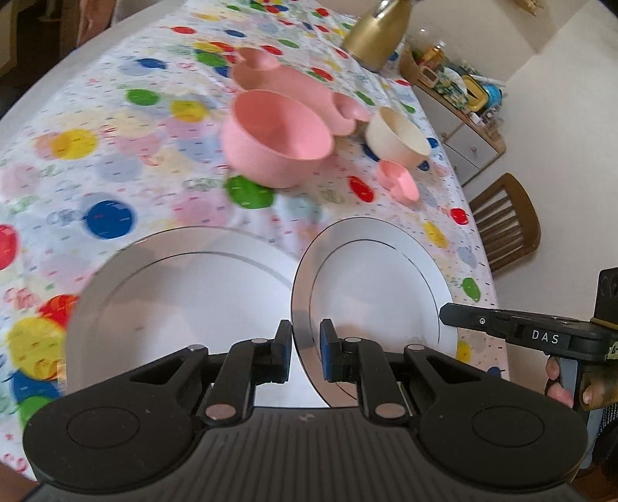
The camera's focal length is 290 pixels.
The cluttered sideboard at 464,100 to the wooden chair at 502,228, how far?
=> 55.2 cm
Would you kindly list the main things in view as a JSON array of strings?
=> ["large white plate", "smaller white plate", "pink bowl", "pink dish with rounded ends", "cream cup", "small pink cup", "gold-coloured metal vessel", "wooden chair", "cabinet with items on top", "black gripper", "another black gripper arm"]
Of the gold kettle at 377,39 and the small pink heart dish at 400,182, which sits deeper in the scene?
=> the gold kettle
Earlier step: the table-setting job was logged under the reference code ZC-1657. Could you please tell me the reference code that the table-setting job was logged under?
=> ZC-1657
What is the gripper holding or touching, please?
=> A white plate with a thin dark ring
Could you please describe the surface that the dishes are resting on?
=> They are on a table with a white covering patterned with colourful spots.
